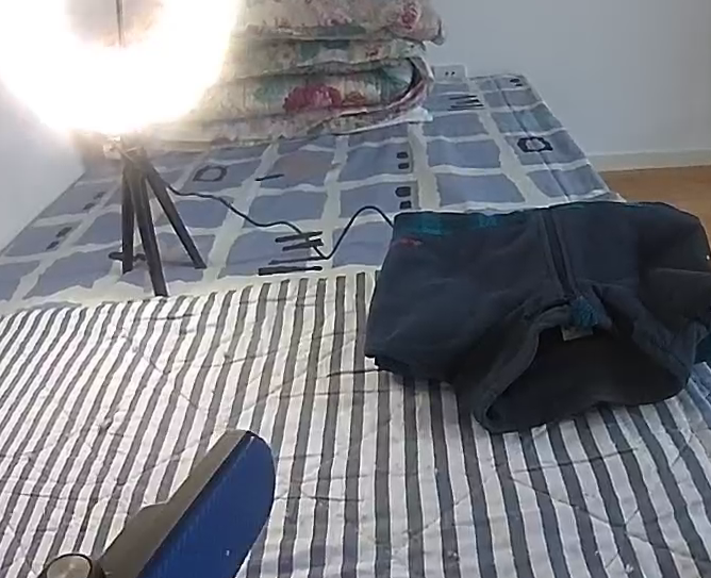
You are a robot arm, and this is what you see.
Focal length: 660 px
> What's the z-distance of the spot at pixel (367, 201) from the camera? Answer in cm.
Its depth is about 98.6 centimetres.
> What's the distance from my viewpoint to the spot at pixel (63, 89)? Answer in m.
Close to 0.711 metres.
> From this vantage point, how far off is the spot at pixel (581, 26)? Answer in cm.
The camera is 170.2 centimetres from the spot at pixel (581, 26).
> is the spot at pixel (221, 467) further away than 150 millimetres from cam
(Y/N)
N
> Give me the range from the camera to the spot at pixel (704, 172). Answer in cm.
Looks like 172.1 centimetres.
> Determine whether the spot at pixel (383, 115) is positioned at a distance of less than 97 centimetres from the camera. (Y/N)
N
